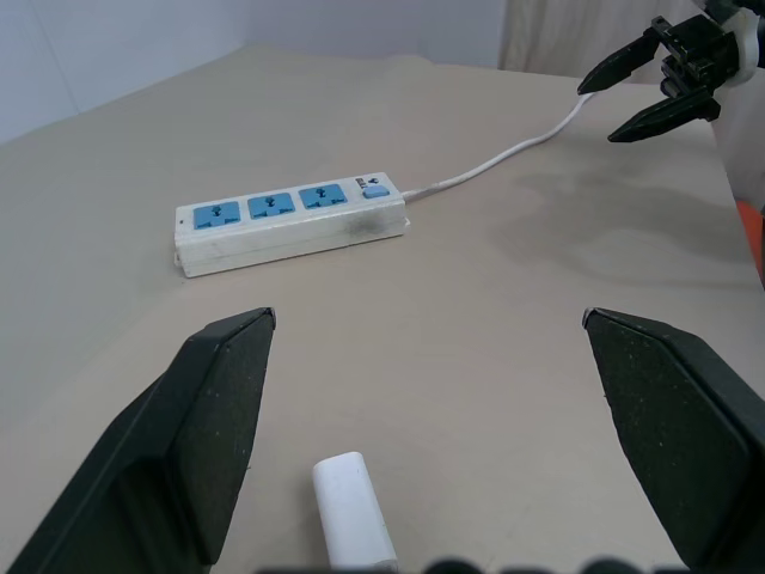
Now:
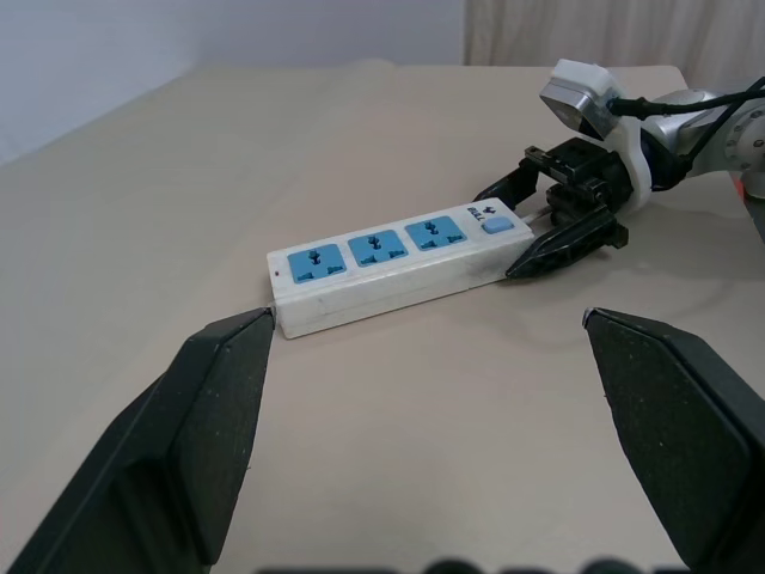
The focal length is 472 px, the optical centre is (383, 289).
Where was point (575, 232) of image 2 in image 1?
moved
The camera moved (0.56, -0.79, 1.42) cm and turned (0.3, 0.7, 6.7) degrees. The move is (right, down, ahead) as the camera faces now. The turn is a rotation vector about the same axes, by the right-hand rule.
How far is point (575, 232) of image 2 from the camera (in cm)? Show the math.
Match in image 1: it moved, so can't triangulate
Depth: about 29.6 cm
